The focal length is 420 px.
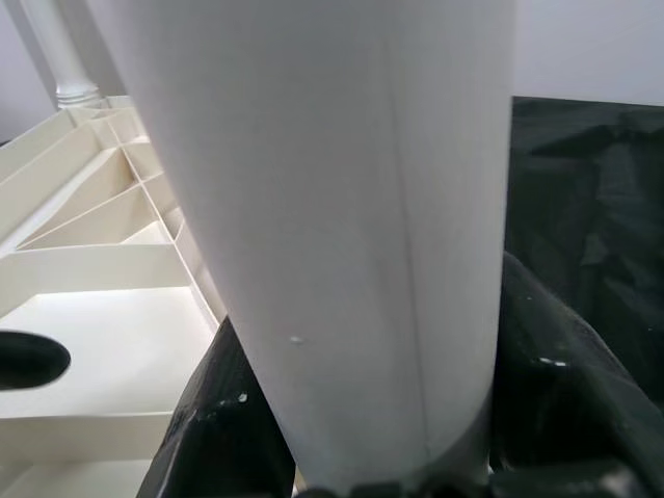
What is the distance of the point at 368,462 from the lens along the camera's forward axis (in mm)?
61

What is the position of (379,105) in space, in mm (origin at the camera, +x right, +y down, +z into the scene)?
(5, -16, 45)

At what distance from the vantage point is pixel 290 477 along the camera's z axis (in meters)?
0.067

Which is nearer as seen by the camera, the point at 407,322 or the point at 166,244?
the point at 407,322

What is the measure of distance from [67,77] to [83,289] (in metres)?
0.310

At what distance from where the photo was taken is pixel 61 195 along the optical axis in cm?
31.7

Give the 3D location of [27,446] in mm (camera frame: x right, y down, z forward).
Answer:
(-121, 78, 168)

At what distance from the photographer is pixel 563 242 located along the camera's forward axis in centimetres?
26.7

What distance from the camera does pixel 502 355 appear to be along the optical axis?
60 millimetres

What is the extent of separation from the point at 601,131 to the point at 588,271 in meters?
0.209

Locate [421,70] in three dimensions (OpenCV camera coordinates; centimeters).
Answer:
(1.0, -1.9, 4.5)

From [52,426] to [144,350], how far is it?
0.158 feet

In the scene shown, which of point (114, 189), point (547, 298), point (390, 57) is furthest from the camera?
point (114, 189)

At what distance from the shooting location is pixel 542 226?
0.281m

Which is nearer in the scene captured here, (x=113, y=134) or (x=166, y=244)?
(x=166, y=244)

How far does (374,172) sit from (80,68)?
1.718 feet

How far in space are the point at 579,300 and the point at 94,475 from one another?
0.240m

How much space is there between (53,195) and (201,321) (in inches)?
7.47

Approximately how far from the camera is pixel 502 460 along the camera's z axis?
65 millimetres

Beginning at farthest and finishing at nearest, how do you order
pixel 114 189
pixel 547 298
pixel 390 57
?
pixel 114 189
pixel 547 298
pixel 390 57

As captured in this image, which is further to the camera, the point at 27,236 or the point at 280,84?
the point at 27,236

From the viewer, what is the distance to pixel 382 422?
0.057 metres

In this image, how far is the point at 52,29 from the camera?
437 mm
